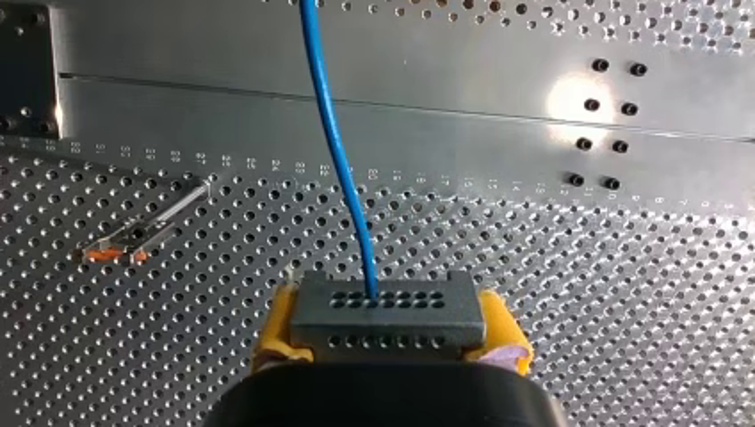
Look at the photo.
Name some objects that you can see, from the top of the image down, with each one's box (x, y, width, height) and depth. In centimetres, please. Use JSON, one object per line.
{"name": "black metal plate", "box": [0, 4, 59, 135], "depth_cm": 41.1}
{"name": "black screw", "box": [27, 12, 19, 15], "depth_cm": 39.6}
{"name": "black screw", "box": [621, 103, 18, 13], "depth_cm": 42.2}
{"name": "black screw", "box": [0, 116, 16, 16], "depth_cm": 42.0}
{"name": "black screw", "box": [36, 121, 21, 14], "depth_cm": 42.1}

